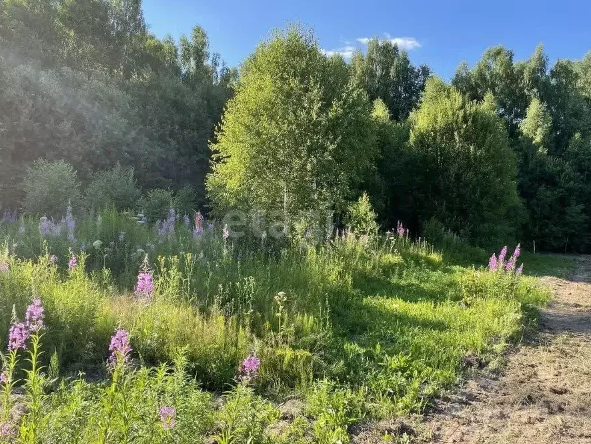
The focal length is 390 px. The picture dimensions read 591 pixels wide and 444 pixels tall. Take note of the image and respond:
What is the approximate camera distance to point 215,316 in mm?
3970

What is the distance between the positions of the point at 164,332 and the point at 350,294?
3220 mm

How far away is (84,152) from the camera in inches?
547

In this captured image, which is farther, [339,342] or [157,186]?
[157,186]

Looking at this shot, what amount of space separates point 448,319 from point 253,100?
9.03 metres

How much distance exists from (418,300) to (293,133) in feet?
23.1

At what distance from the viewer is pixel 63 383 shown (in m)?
2.46

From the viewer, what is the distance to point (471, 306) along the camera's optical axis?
5.75 meters

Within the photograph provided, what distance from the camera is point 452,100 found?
50.5ft

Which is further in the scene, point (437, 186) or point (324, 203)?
point (437, 186)

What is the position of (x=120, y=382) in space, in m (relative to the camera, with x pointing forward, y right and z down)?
(2.06, -0.93, 0.85)

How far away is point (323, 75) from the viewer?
12181 mm

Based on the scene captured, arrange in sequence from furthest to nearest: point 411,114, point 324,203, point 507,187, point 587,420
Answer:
point 411,114 → point 507,187 → point 324,203 → point 587,420

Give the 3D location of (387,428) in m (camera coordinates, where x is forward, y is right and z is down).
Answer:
(2.81, 0.65, 1.46)

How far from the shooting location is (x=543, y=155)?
2170 centimetres

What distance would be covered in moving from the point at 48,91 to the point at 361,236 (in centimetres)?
1223

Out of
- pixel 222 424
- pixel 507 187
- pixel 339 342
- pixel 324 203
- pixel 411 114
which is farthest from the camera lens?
pixel 411 114

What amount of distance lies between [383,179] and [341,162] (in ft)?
16.7

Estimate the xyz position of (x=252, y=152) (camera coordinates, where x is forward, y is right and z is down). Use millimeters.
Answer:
(11638, -1279, -2053)

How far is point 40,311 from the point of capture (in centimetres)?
202

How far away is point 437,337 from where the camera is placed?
14.5 feet

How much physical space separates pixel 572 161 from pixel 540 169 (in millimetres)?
2291

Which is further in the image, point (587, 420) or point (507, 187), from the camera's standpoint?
point (507, 187)
